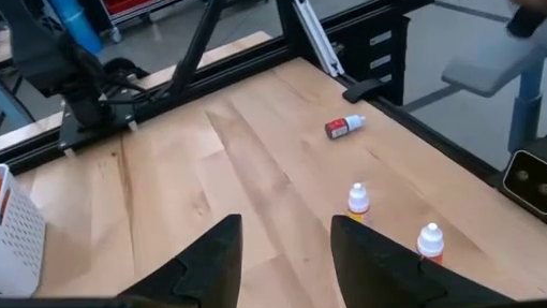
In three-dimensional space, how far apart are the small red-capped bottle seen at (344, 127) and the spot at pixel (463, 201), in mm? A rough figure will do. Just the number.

154

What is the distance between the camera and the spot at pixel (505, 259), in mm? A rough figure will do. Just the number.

270

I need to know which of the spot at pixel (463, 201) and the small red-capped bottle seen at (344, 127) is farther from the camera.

small red-capped bottle seen at (344, 127)

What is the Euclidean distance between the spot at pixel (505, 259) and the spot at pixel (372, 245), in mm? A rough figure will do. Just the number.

251

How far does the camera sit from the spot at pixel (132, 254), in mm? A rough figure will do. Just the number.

349

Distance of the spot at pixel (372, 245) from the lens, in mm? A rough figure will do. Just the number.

81

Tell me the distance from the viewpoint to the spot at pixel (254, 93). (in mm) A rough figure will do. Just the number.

559

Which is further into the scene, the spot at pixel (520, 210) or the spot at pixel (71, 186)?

spot at pixel (71, 186)

